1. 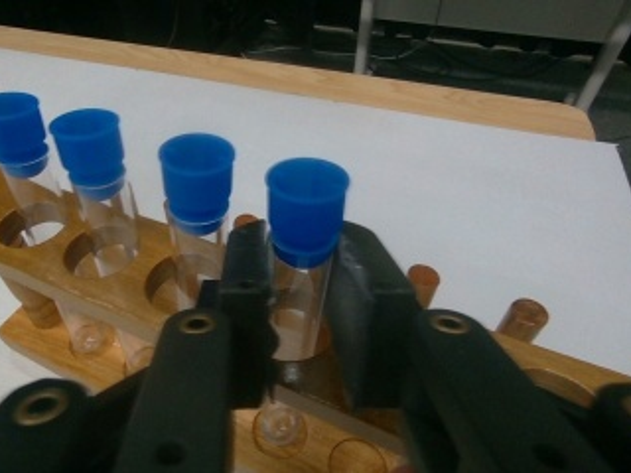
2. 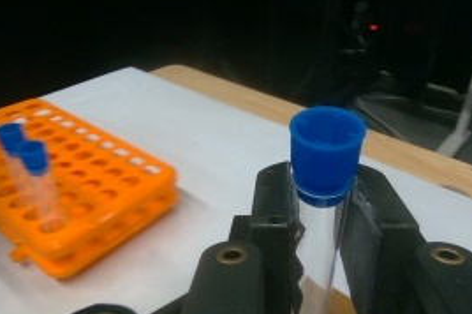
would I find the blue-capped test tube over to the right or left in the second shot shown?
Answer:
left
